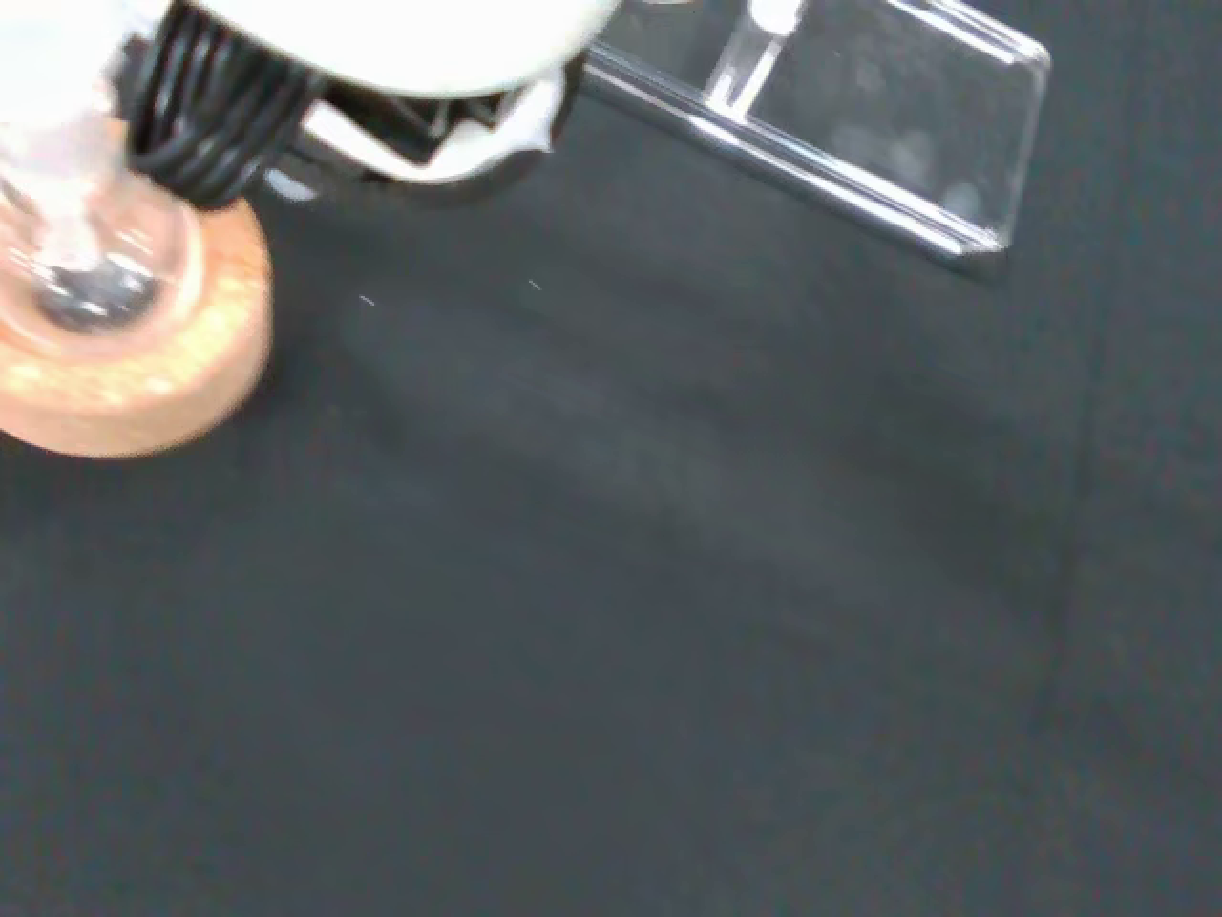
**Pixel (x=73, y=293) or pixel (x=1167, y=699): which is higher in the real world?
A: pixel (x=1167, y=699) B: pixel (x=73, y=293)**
B

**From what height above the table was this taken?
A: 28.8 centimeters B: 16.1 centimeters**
A

